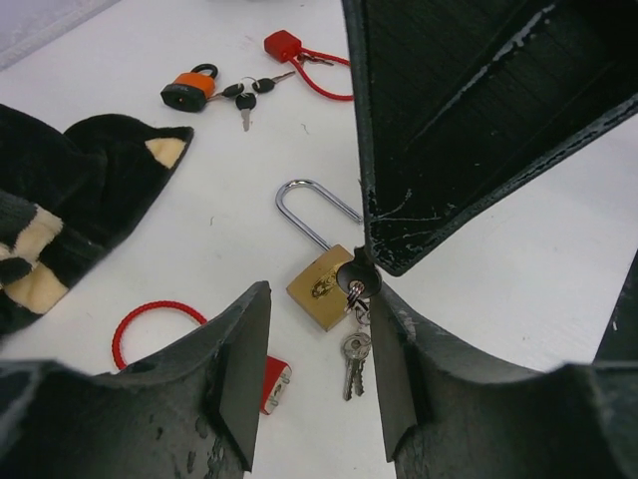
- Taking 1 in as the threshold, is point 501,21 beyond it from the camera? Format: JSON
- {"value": true}
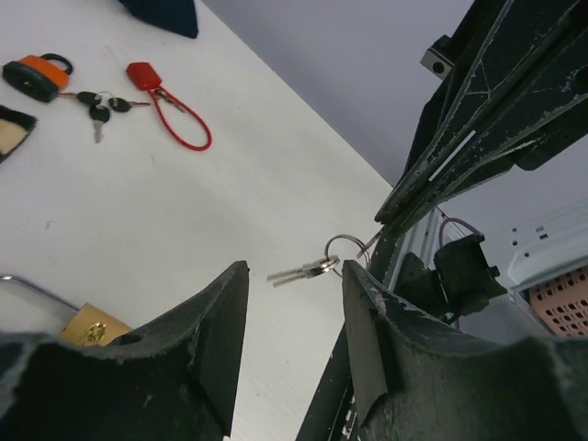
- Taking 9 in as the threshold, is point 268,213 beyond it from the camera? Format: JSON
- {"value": true}
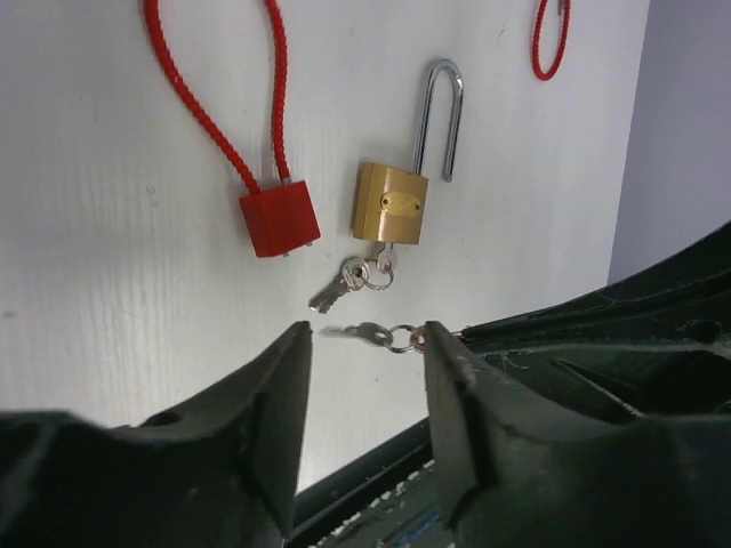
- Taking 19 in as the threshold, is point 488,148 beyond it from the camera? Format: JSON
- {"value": false}
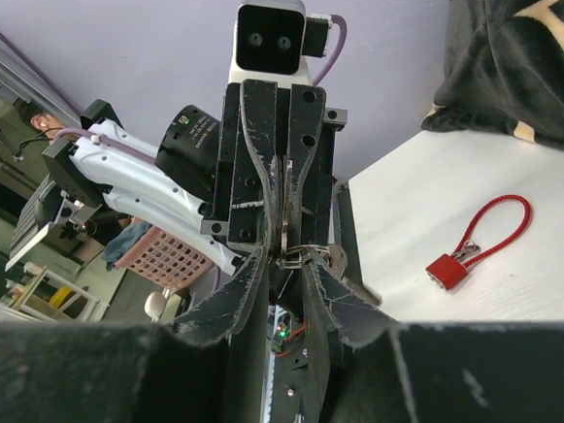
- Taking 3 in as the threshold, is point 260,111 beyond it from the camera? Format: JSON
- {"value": true}
